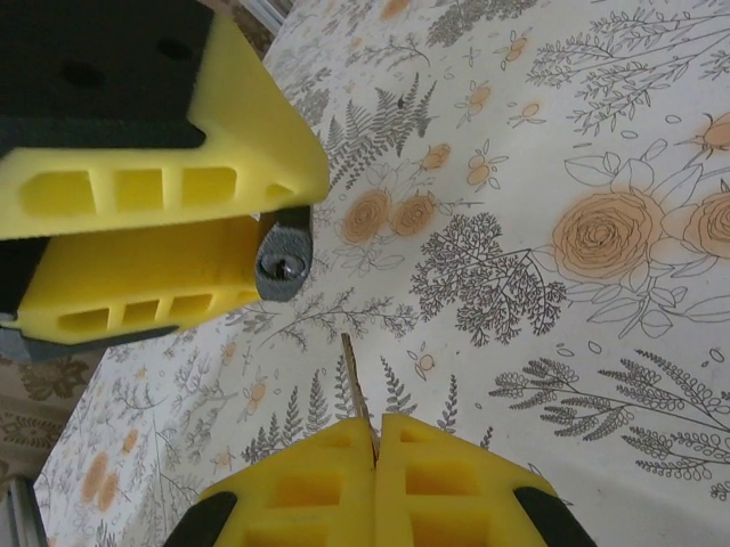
What's the z-distance of the black padlock at (286,244) from the camera?
9.9 cm

How far off is the point at (291,163) from whoever took this picture?
8.9 cm

Of the point at (520,345) and the point at (242,221), which sits deeper in the scene?
The point at (520,345)

Calculate the distance from the point at (343,471) to the black padlock at (286,244).
5.0 cm

From this vantage point, how far off is the point at (134,66)?
7.0 cm

Distance between the point at (134,66) and the point at (520,345) please
15.7 cm

